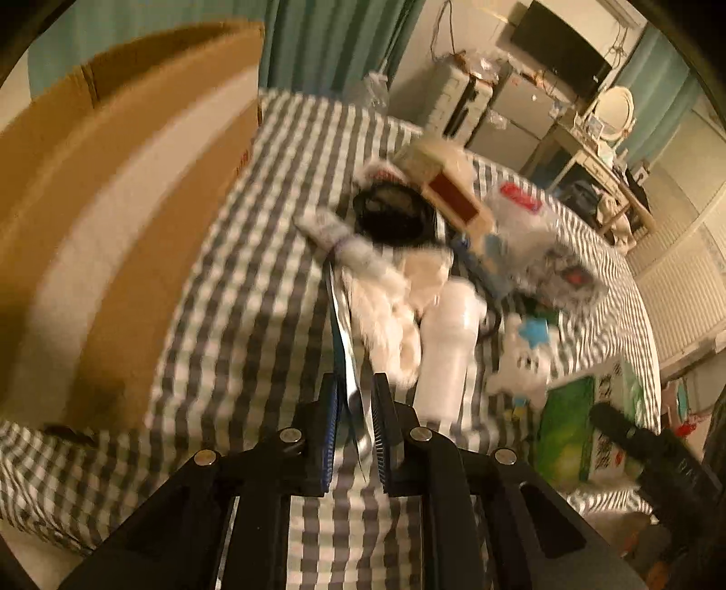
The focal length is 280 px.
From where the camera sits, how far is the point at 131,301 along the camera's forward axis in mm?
128

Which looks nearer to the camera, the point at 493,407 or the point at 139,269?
the point at 139,269

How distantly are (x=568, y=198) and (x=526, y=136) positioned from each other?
454mm

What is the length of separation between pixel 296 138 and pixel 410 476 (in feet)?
1.164

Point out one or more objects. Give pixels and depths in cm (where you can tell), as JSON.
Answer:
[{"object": "open cardboard box", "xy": [114, 204]}, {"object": "thin silver foil pouch", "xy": [345, 345]}, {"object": "white bottle", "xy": [449, 350], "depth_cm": 17.6}]

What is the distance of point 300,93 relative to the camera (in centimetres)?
149.6

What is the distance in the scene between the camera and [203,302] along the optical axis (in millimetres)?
202

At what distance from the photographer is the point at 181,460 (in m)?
0.145

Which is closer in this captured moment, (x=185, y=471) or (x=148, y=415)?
(x=185, y=471)

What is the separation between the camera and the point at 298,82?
1.413 metres

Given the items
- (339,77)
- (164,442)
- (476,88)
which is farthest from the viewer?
(339,77)

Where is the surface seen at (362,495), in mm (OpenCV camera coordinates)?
(7, 133, 169)

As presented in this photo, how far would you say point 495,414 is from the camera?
19.5 centimetres

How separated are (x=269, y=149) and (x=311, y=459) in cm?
32.5

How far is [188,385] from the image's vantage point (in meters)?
0.171

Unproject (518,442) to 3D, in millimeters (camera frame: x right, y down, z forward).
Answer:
(135, 107, 180)

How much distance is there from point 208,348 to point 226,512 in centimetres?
15.6

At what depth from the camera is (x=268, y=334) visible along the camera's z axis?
20.3 centimetres
